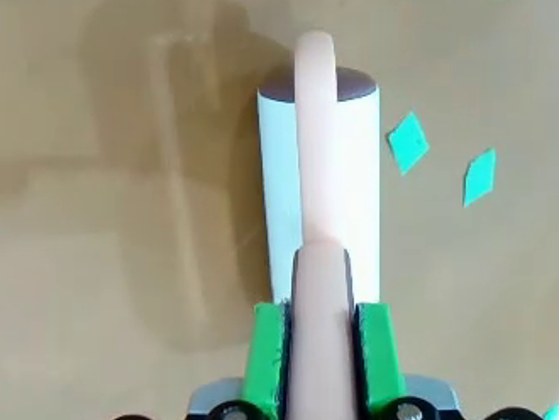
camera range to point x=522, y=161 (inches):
13.7
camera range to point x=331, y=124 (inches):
6.0
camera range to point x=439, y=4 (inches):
10.5
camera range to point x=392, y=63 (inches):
10.2
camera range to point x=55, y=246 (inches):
7.6
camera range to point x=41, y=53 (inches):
6.8
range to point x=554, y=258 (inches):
16.2
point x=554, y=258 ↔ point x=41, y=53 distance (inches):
14.5
